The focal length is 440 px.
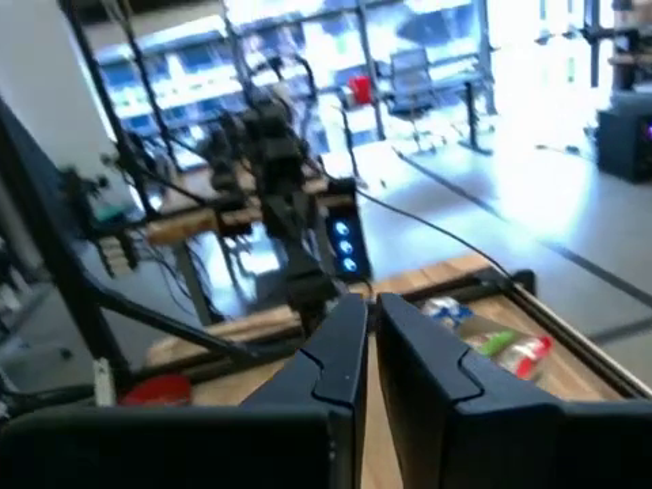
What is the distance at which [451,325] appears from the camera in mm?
622

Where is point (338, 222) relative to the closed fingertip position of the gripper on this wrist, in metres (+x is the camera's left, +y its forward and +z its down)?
(-0.007, 0.551, -0.051)

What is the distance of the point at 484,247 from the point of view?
281.1 centimetres

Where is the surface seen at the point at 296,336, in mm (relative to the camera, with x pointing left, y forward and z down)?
(56, 866, 178)

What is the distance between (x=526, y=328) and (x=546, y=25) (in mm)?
5030

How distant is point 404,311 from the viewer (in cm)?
9.1

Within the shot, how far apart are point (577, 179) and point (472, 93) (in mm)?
1886

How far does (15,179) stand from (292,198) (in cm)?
39.9

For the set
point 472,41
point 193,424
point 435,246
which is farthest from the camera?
point 472,41

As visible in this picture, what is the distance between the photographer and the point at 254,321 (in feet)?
3.145

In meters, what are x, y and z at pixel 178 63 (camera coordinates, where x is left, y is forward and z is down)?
(1.480, 4.459, -1.826)

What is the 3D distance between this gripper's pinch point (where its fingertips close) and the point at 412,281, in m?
0.873

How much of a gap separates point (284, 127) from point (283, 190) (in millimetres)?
89

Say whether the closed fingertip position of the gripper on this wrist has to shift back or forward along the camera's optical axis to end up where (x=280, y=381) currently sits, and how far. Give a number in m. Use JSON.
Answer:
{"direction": "back", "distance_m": 0.044}

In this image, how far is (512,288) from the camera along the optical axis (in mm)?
838

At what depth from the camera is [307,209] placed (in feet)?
1.856

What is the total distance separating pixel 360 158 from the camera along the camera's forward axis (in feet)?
16.475

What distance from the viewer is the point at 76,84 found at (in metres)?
3.712

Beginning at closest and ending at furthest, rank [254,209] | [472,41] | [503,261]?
1. [254,209]
2. [503,261]
3. [472,41]

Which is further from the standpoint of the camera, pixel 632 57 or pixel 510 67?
pixel 510 67

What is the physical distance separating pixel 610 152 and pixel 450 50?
228.2cm

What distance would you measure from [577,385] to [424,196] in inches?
131.89

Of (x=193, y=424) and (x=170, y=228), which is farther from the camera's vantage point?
(x=170, y=228)

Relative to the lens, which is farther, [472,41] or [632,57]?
[472,41]

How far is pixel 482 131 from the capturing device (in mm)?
5151

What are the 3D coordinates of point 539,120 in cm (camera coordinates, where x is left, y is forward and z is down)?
(-241.0, 489.5, -139.9)

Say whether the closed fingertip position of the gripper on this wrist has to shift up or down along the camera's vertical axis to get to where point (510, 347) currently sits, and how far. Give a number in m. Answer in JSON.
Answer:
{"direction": "down", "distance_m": 0.118}
